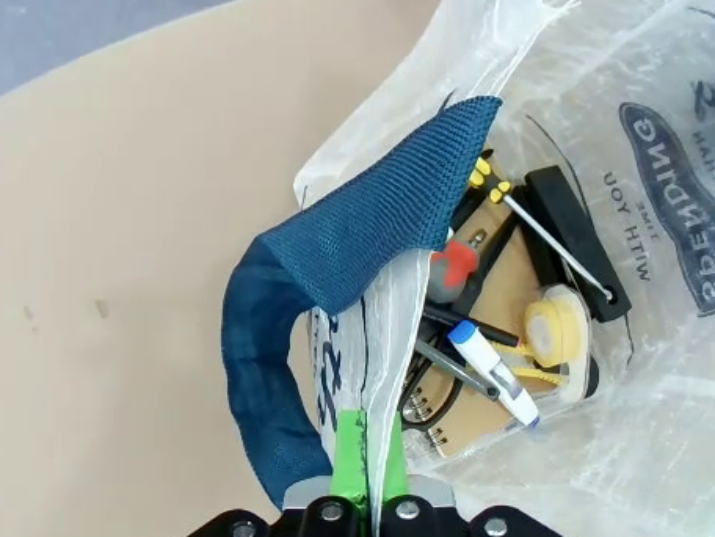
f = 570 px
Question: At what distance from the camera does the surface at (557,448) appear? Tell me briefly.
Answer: Approximately 36.5 cm.

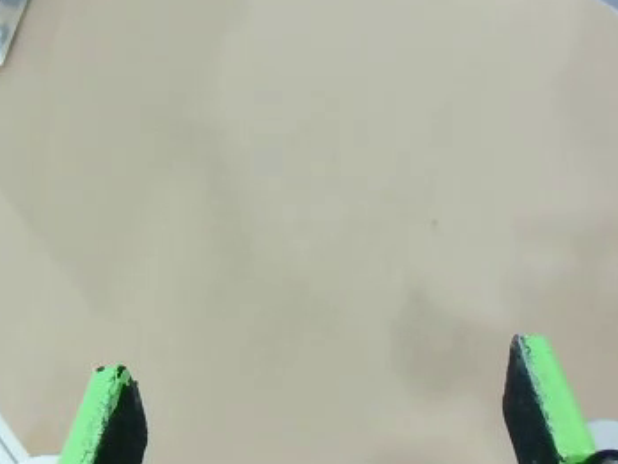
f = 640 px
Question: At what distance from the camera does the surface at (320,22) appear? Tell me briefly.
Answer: Approximately 48.9 cm.

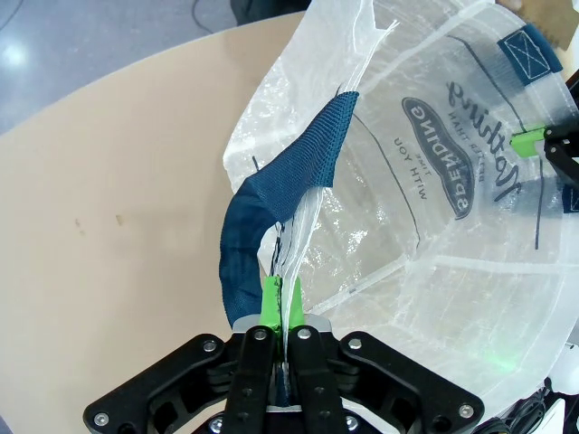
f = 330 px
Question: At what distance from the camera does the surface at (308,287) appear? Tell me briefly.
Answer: Approximately 40.8 cm.

